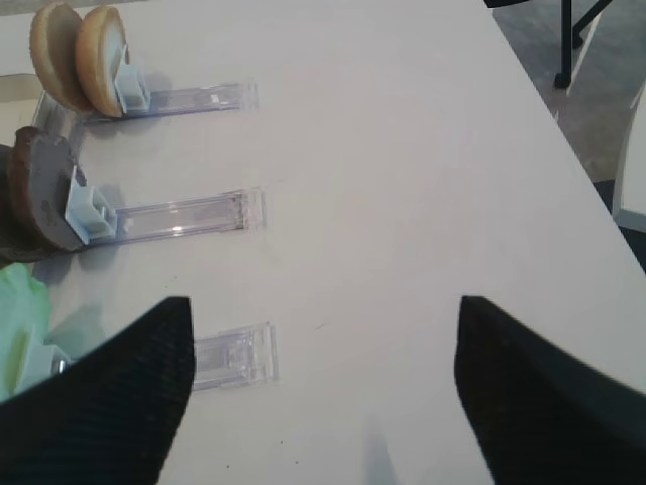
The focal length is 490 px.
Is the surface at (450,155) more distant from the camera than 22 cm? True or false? true
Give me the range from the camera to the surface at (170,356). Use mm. 104 mm
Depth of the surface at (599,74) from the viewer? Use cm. 163.2 cm
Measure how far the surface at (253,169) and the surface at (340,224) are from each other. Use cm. 9.9 cm
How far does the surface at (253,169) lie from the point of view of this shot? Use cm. 43.5 cm
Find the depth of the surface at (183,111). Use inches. 19.1 in
